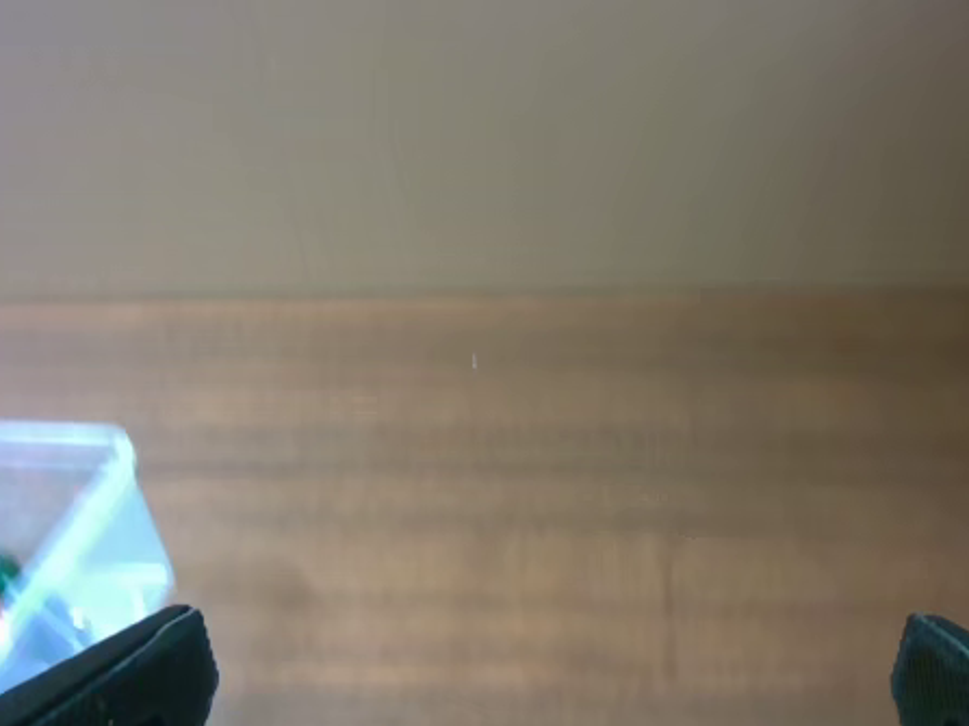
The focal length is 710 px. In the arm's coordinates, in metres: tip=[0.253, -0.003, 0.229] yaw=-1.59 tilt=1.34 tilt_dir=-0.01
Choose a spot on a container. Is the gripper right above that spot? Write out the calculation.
Container: at (18, 488)
Going straight down, the gripper lands: below the picture
Gap right in the picture ≈ -0.291 m
Gap up in the picture ≈ 0.207 m
Picture right, in the arm's axes = (cos(yaw), sin(yaw)) = (cos(-1.59), sin(-1.59)) = (-0.019, -1.000)
Picture up, in the arm's axes = (-sin(yaw), cos(yaw)) = (1.000, -0.019)
Move = gap right × picture right + gap up × picture up = -0.291 × (-0.019, -1.000) + 0.207 × (1.000, -0.019) = (0.213, 0.287) m
Target = tip + move = (0.253, -0.003) + (0.213, 0.287) = (0.466, 0.284) m
Length of the move = √(0.213² + 0.287²) = 0.357 m
Lined up (within 0.02 m)? 0.357 ≥ 0.02, so no
